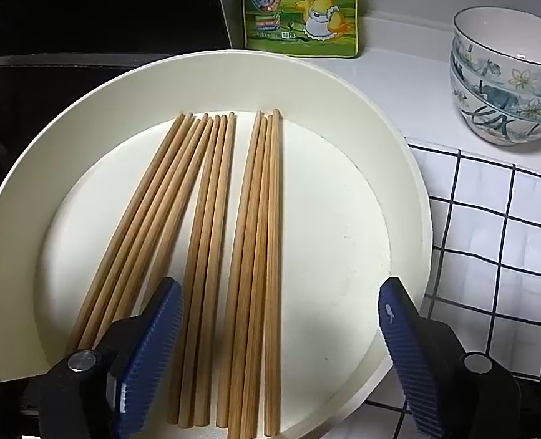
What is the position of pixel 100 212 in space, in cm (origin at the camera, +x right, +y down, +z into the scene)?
(-13.5, -0.4, 28.3)

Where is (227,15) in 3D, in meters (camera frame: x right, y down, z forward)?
(-0.045, -0.207, 0.349)

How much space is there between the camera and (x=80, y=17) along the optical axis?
1.309 feet

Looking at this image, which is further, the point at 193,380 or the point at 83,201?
the point at 83,201

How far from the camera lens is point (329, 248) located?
245 mm

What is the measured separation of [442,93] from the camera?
1.121ft

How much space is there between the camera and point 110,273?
248 millimetres

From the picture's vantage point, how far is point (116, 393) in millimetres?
70

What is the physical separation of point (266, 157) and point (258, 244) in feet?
0.238

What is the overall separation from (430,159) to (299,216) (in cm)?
11.7

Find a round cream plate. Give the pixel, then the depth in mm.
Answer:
(341, 239), 248 mm

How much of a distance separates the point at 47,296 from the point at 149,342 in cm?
21.3

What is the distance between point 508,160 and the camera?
0.290m

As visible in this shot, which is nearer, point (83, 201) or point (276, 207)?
point (276, 207)

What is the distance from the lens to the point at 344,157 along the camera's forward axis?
279 millimetres

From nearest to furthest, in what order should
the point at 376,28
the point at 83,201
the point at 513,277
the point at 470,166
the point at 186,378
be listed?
the point at 186,378
the point at 513,277
the point at 470,166
the point at 83,201
the point at 376,28

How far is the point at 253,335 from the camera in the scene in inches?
8.60

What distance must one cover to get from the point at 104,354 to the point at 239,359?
144 millimetres
